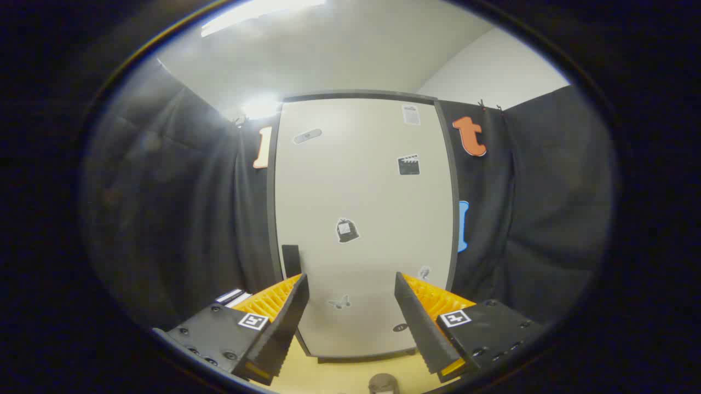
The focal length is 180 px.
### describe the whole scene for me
Wide fisheye view of a pale panel with a dark frame, with small stickers or pictures scattered on it, standing on a yellowish surface. Black curtains hang on both sides with an orange letter t, a cream letter-like shape and a blue piece against them. Two gripper fingers with yellow ribbed parts and square markers reach in from the bottom.

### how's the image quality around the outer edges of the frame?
dark vignette, nearly black

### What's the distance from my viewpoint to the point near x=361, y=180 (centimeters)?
I'd estimate 30.6 cm.

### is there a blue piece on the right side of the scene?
yes

